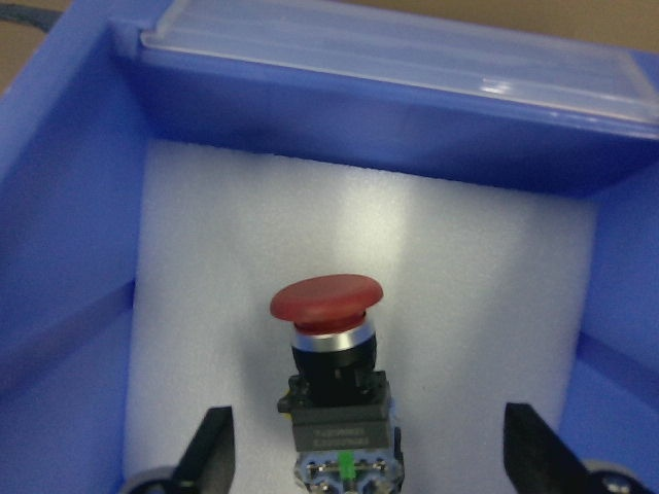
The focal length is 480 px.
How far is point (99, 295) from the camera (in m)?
0.151
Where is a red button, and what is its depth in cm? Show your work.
Position in the image: (331, 304)
Opposite edges: (271, 309), (379, 299)
Apparent span = √((379 − 271)² + (309 − 299)²) = 108 px
Actual span ≈ 3.7 cm
Depth = focal length × actual span / apparent span = 480 × 3.7 / 108 = 16.4 cm
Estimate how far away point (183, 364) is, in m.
0.186
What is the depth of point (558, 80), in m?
0.147
